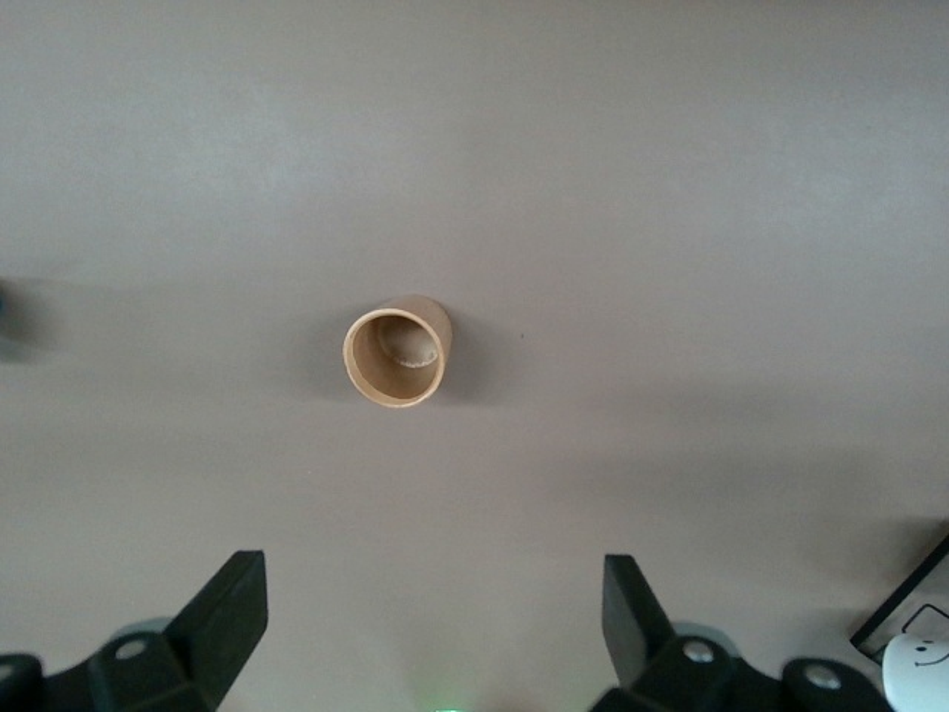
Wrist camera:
### what's the forward distance to the tan cup from the fingertips along the tool axis
I need it in m.
0.408 m

### Estimate the left/right move needed to align the gripper with the tan cup. I need it in m.
0.066 m to the left

